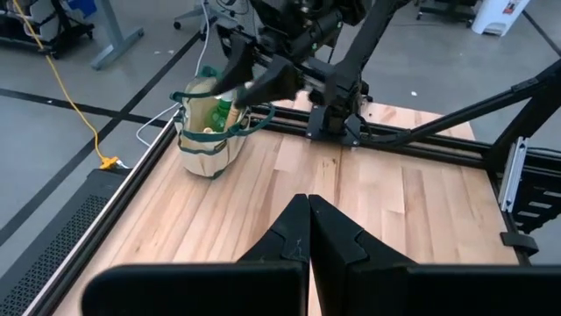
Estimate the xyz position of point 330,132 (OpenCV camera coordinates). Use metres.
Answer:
(0.111, -0.067, 0.666)

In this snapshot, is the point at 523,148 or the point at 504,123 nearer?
the point at 523,148

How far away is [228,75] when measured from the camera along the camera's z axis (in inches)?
13.63

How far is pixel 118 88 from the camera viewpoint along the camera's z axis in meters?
2.185

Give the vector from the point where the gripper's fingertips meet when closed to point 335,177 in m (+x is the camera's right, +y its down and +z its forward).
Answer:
(0.103, 0.018, 0.501)

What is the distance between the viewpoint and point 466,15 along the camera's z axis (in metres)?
3.207

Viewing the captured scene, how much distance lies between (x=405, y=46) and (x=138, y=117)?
259.2 centimetres

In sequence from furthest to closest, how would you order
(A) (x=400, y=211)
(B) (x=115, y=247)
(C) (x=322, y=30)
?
1. (A) (x=400, y=211)
2. (B) (x=115, y=247)
3. (C) (x=322, y=30)

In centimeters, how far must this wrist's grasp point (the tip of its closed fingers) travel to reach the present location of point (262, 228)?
42.9

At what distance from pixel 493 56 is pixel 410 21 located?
967 mm

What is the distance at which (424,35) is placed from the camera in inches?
120.32

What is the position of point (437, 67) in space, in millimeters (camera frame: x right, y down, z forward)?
(1450, -873, 2633)

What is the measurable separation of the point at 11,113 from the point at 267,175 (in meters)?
2.269

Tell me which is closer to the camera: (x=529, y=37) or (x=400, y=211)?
(x=400, y=211)

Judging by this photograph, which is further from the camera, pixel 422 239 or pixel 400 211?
pixel 400 211

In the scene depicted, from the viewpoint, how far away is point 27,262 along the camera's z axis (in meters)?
0.614

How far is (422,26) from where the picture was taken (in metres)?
3.208

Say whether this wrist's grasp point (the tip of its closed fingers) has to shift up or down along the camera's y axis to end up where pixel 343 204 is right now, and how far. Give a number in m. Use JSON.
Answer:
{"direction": "down", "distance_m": 0.069}

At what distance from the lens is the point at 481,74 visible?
258.6 cm

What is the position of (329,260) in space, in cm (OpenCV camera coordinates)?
(1.2, 2.6, 7.3)

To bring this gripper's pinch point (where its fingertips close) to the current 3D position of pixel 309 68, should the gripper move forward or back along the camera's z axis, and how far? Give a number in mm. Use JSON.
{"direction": "forward", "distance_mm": 227}

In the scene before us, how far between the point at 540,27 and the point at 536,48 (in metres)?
0.639

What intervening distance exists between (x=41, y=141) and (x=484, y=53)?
151.26 inches

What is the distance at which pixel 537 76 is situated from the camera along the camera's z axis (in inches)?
19.13

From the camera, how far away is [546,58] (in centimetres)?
285.0

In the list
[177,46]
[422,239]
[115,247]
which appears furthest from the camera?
[177,46]

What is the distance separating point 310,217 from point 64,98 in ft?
8.480
